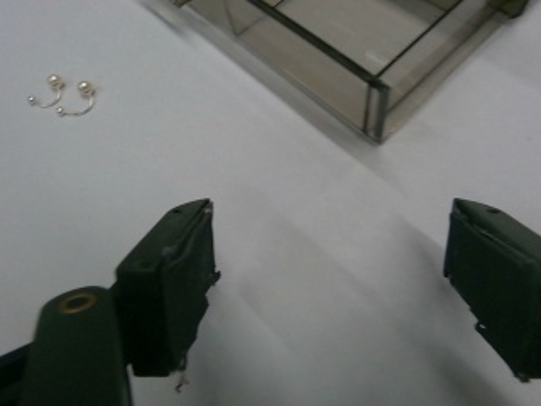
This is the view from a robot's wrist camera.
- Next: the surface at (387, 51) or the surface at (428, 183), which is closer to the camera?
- the surface at (428, 183)
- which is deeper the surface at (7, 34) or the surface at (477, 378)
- the surface at (7, 34)
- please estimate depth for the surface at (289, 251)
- around 4.7 inches
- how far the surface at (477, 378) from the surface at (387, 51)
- around 4.7 inches
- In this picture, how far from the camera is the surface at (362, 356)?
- around 4.0 inches
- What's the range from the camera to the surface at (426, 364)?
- around 3.9 inches
